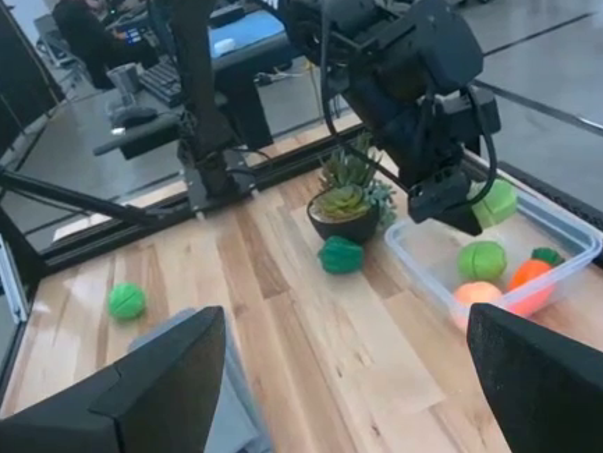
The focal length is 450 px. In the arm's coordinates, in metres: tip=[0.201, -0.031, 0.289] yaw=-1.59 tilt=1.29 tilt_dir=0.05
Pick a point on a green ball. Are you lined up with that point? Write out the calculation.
Green ball: pixel (481, 259)
Going straight down, the gripper lands: below the image
Error right in the image ≈ 0.123 m
Error up in the image ≈ 0.313 m
Image right, in the arm's axes = (cos(yaw), sin(yaw)) = (cos(-1.59), sin(-1.59)) = (-0.019, -1.000)
Image up, in the arm's axes = (-sin(yaw), cos(yaw)) = (1.000, -0.019)
Move = error right × image right + error up × image up = 0.123 × (-0.019, -1.000) + 0.313 × (1.000, -0.019) = (0.311, -0.129) m
Target = tip + move = (0.201, -0.031) + (0.311, -0.129) = (0.512, -0.160) m
Length of the move = √(0.311² + (-0.129)²) = 0.337 m
Lined up (within 0.02 m)? 0.337 ≥ 0.02, so no
